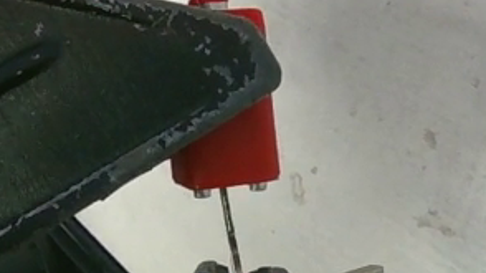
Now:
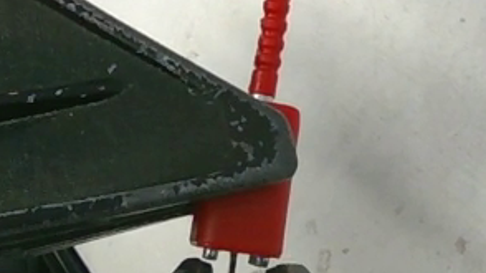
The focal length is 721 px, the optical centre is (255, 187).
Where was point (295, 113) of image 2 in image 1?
moved
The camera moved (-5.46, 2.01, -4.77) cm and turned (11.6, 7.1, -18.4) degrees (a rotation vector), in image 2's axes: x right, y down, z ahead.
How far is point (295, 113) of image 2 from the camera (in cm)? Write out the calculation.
Same point in image 1: it moved, so can't triangulate
Depth ≈ 14.6 cm
